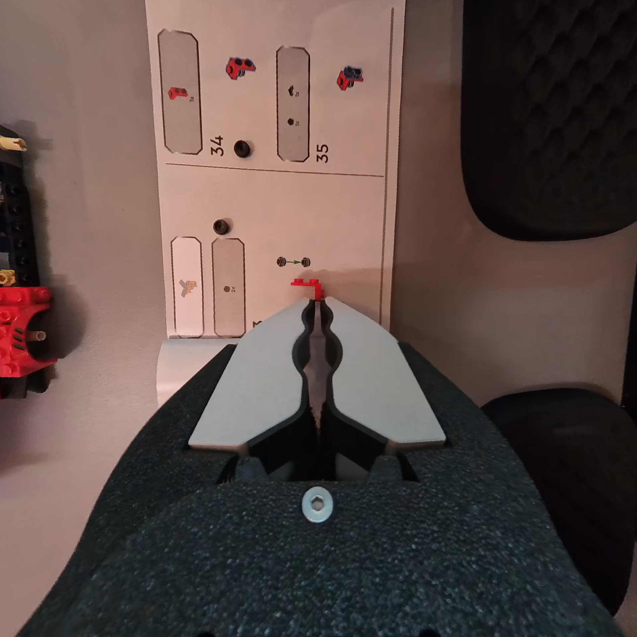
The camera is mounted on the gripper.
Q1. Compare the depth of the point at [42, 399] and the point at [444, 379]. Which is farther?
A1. The point at [42, 399].

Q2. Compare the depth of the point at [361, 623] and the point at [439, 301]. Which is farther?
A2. The point at [439, 301].

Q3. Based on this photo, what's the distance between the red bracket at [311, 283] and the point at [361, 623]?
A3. 4.9 inches.

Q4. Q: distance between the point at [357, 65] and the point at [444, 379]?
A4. 6.5 inches.

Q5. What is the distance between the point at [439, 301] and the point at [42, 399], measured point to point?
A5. 9.2 inches.

